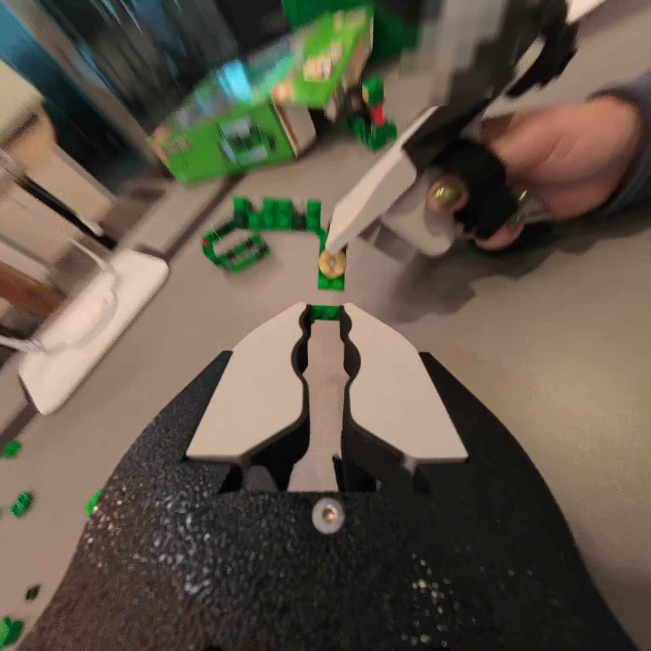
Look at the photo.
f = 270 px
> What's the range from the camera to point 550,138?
5.2 inches
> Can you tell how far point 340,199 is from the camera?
12.0 inches
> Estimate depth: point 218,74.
20.4 inches
